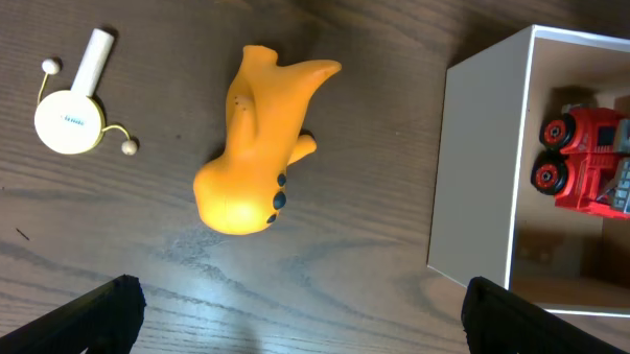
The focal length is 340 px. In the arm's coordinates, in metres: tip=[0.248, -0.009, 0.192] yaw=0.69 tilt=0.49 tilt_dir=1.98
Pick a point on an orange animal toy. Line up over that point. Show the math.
Orange animal toy: pixel (240, 180)
Where the gripper would land: (266, 224)
Gap right in the picture ≈ -0.018 m
Gap up in the picture ≈ 0.032 m
Picture right, in the arm's axes = (cos(yaw), sin(yaw)) = (cos(0.69), sin(0.69)) = (0.771, 0.637)
Picture up, in the arm's axes = (-sin(yaw), cos(yaw)) = (-0.637, 0.771)
Move = gap right × picture right + gap up × picture up = -0.018 × (0.771, 0.637) + 0.032 × (-0.637, 0.771) = (-0.034, 0.013) m
Goal = tip + move = (0.248, -0.009) + (-0.034, 0.013) = (0.214, 0.004) m
Length of the move = √((-0.034)² + 0.013²) = 0.036 m
Already lined up (within 0.02 m)? 0.036 ≥ 0.02, so no
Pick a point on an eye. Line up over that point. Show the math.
Eye: pixel (280, 198)
Where the gripper would land: (266, 224)
Gap right in the picture ≈ 0.010 m
Gap up in the picture ≈ 0.019 m
Picture right, in the arm's axes = (cos(yaw), sin(yaw)) = (cos(0.69), sin(0.69)) = (0.771, 0.637)
Picture up, in the arm's axes = (-sin(yaw), cos(yaw)) = (-0.637, 0.771)
Move = gap right × picture right + gap up × picture up = 0.010 × (0.771, 0.637) + 0.019 × (-0.637, 0.771) = (-0.004, 0.021) m
Goal = tip + move = (0.248, -0.009) + (-0.004, 0.021) = (0.244, 0.012) m
Length of the move = √((-0.004)² + 0.021²) = 0.021 m
Already lined up (within 0.02 m)? 0.021 ≥ 0.02, so no
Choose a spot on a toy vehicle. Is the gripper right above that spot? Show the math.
Toy vehicle: pixel (582, 169)
Where the gripper would land: (266, 224)
Gap right in the picture ≈ 0.272 m
Gap up in the picture ≈ 0.042 m
Picture right, in the arm's axes = (cos(yaw), sin(yaw)) = (cos(0.69), sin(0.69)) = (0.771, 0.637)
Picture up, in the arm's axes = (-sin(yaw), cos(yaw)) = (-0.637, 0.771)
Move = gap right × picture right + gap up × picture up = 0.272 × (0.771, 0.637) + 0.042 × (-0.637, 0.771) = (0.183, 0.206) m
Goal = tip + move = (0.248, -0.009) + (0.183, 0.206) = (0.431, 0.197) m
Length of the move = √(0.183² + 0.206²) = 0.276 m
Lined up (within 0.02 m)? 0.276 ≥ 0.02, so no
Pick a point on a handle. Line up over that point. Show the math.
Handle: pixel (101, 40)
Where the gripper would land: (266, 224)
Gap right in the picture ≈ -0.129 m
Gap up in the picture ≈ 0.141 m
Picture right, in the arm's axes = (cos(yaw), sin(yaw)) = (cos(0.69), sin(0.69)) = (0.771, 0.637)
Picture up, in the arm's axes = (-sin(yaw), cos(yaw)) = (-0.637, 0.771)
Move = gap right × picture right + gap up × picture up = -0.129 × (0.771, 0.637) + 0.141 × (-0.637, 0.771) = (-0.189, 0.027) m
Goal = tip + move = (0.248, -0.009) + (-0.189, 0.027) = (0.059, 0.018) m
Length of the move = √((-0.189)² + 0.027²) = 0.191 m
Already lined up (within 0.02 m)? 0.191 ≥ 0.02, so no
